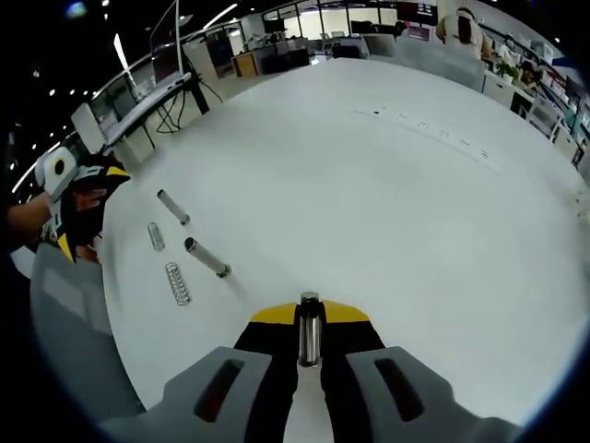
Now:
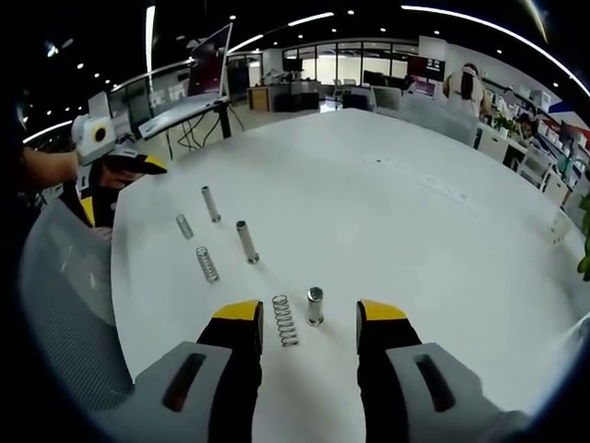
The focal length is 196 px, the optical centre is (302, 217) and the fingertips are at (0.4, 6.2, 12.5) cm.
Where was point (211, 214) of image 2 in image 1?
[178, 216]
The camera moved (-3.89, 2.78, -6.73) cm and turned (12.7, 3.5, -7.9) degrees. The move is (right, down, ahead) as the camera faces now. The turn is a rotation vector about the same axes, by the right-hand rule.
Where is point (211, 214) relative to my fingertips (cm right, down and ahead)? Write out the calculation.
Match in image 1: (178, 216)
Lens distortion: too large to triangulate
Depth ≈ 27.5 cm
Right of the camera ≈ -13.9 cm
Down from the camera ≈ -0.5 cm
Offset = (right, down, depth) - fingertips = (-13.9, -0.5, 27.5) - (0.4, 6.2, 12.5) = (-14.3, -6.7, 15.0) cm
Between the fingers? no
